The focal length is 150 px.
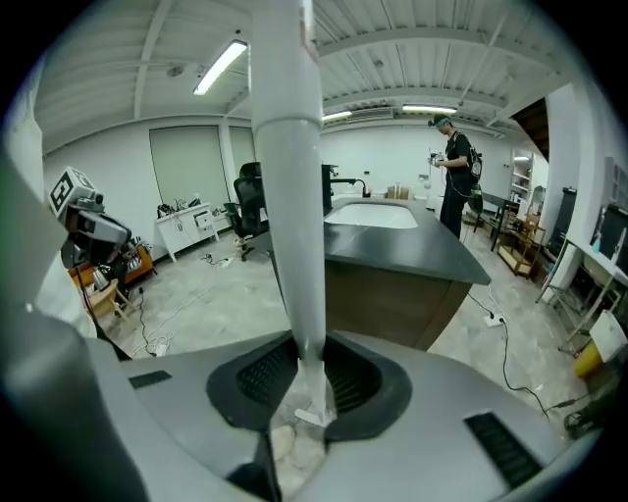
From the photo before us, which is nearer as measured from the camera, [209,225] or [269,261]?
[269,261]

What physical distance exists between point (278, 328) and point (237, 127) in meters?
4.30

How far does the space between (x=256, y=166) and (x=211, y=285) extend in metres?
1.36

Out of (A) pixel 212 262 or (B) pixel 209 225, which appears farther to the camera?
(B) pixel 209 225

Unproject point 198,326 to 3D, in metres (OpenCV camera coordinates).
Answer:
(-0.931, 0.552, 0.962)

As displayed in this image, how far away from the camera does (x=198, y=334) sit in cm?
88.7

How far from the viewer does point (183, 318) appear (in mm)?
1018

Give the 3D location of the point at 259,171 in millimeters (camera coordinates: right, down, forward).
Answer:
(-569, -911, 1375)

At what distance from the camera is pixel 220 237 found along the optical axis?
2816mm

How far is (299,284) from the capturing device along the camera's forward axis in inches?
2.64

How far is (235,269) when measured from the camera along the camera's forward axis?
1685 mm

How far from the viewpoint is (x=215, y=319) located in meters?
1.03

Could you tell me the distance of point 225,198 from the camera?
9.975 ft

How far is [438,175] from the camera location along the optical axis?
2.96 metres

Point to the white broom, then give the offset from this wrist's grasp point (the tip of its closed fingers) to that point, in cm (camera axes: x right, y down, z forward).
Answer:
(287, 196), offset (-0.3, -7.7, -5.2)

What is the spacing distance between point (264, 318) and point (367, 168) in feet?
15.32

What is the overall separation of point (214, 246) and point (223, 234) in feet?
2.19

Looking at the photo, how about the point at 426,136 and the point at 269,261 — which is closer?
the point at 269,261
